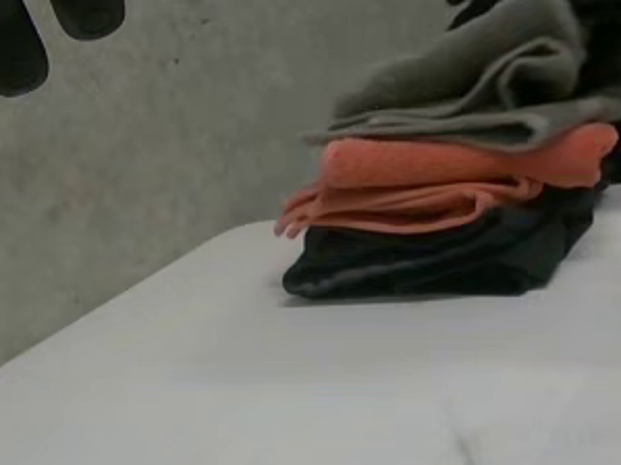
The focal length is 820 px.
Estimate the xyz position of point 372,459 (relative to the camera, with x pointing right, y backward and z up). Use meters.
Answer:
(0.032, -0.419, -0.118)

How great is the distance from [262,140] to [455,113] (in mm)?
547

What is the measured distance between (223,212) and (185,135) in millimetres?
106

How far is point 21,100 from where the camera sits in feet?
2.611

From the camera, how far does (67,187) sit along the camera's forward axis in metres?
0.830

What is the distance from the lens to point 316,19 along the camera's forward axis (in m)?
1.184

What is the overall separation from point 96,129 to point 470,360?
0.524m

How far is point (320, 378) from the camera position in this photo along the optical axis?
526mm

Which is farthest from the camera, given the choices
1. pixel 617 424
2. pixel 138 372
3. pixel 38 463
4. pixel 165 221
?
pixel 165 221

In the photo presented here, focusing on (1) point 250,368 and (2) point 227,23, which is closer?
(1) point 250,368

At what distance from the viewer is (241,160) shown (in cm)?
104.1

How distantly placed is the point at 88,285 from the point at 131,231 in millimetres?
82

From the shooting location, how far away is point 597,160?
1.824 ft

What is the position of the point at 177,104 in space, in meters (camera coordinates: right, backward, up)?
(-0.154, -0.957, 0.148)

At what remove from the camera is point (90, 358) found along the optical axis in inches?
27.33

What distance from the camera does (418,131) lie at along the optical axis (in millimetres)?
554

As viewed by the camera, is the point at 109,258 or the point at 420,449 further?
the point at 109,258

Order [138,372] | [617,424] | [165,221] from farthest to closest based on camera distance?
[165,221], [138,372], [617,424]

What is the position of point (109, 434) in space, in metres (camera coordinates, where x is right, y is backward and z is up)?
(-0.133, -0.537, -0.134)

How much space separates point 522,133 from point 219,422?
274 millimetres

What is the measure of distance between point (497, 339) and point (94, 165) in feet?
1.668

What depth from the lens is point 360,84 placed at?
592 millimetres

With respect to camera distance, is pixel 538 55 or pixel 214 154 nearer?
pixel 538 55
